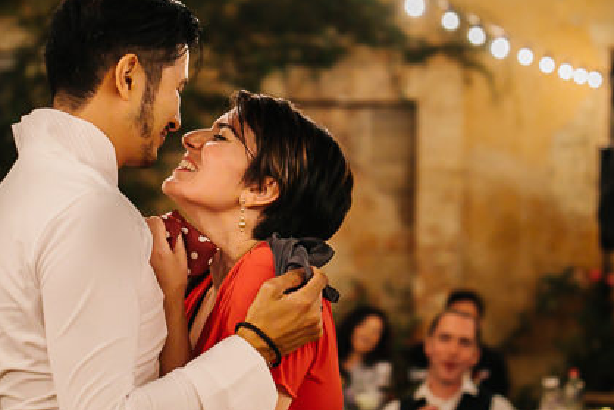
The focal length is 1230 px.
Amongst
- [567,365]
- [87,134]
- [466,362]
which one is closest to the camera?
[87,134]

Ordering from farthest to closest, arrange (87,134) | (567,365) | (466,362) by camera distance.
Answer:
(567,365), (466,362), (87,134)

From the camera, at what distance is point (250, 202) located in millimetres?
1980

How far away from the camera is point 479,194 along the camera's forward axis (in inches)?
347

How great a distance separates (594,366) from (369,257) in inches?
70.6

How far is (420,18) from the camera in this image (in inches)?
352

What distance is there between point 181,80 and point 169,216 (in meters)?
0.30

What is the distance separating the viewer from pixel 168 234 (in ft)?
6.44

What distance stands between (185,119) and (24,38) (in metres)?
1.36

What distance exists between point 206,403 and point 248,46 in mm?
7662

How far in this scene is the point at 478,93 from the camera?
885 centimetres

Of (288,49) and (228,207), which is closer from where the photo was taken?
(228,207)

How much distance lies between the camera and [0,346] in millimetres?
1677

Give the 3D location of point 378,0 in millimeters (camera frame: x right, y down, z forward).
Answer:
(522, -1493, 9030)

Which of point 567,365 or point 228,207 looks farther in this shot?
point 567,365

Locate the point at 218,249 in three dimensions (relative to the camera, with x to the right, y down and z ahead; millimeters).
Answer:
(-148, 74, 2049)

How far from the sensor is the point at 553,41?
28.8ft

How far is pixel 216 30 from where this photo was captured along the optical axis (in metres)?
9.14

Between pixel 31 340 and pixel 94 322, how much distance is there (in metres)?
0.14

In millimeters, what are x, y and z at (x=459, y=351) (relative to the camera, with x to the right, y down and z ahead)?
(556, 537, 4463)

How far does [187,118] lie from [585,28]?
2.96 m

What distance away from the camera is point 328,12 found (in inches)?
358
